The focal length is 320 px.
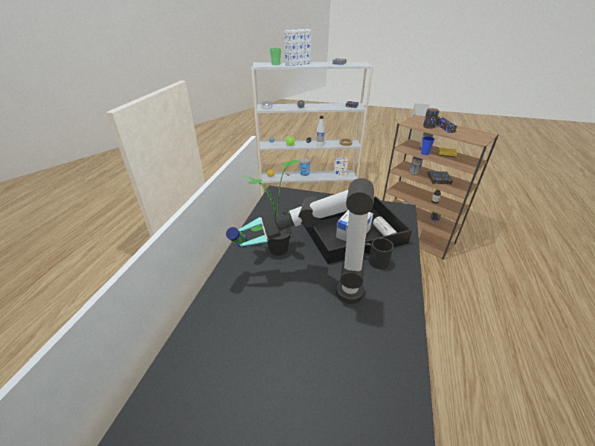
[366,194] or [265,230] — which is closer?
[366,194]

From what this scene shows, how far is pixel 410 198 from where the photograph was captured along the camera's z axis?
231.0 centimetres

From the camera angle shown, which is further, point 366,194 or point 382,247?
point 382,247

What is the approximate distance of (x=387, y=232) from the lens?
141.3 cm

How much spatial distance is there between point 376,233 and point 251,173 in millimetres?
735

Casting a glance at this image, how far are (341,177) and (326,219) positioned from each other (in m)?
1.200

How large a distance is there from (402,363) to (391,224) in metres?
0.699

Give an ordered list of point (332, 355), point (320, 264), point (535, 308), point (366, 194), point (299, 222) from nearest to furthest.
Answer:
point (366, 194) < point (332, 355) < point (299, 222) < point (320, 264) < point (535, 308)

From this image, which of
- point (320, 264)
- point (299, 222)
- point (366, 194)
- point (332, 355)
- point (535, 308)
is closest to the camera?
point (366, 194)

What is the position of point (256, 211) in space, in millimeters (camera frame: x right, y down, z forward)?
(-209, -59, 1627)

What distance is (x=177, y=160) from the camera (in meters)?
2.148

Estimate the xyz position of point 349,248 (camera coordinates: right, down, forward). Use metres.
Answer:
(0.169, 0.084, 1.032)

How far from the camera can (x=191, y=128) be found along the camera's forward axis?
88.80 inches

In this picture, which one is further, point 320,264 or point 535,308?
point 535,308

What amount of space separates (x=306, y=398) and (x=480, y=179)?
1.880 m

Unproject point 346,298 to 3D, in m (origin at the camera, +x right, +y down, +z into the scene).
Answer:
(0.175, 0.271, 1.134)

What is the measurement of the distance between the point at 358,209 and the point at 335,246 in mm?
510

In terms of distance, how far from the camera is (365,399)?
0.885 m

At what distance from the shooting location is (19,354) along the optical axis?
5.594 feet

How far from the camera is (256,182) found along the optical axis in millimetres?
1174

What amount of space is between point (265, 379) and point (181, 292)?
0.478 m

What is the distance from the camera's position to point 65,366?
74.2 cm

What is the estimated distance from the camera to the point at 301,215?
1.094 m
